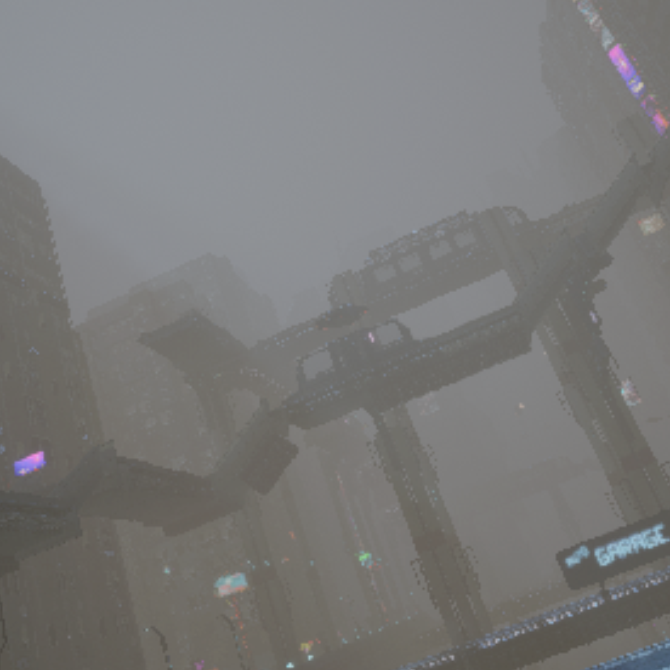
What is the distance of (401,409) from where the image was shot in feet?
231

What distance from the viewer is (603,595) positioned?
142ft

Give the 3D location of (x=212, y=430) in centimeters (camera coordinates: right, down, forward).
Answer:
(-1174, 868, 7491)

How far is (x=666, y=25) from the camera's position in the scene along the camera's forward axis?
75138 mm

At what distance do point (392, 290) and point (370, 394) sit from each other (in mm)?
20479

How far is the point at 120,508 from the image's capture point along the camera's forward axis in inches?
1953

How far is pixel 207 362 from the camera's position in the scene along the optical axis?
73995mm

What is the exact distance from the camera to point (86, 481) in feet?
135

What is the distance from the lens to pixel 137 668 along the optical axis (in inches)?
2215

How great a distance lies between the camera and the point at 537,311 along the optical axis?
5566cm

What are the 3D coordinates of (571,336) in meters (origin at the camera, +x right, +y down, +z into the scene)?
(17.55, -0.24, 58.25)

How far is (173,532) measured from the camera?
59593mm

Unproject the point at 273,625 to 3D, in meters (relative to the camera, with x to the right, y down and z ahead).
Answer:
(-5.37, 24.36, 68.99)
